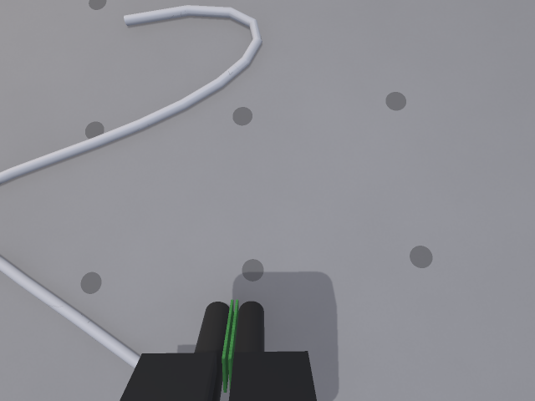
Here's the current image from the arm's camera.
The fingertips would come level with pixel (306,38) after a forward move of 0.050 m.
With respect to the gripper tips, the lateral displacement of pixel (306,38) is 0.028 m right.
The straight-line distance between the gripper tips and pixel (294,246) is 0.031 m.
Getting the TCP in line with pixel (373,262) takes 0.049 m right and 0.016 m up.
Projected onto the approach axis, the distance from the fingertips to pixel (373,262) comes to 0.007 m.
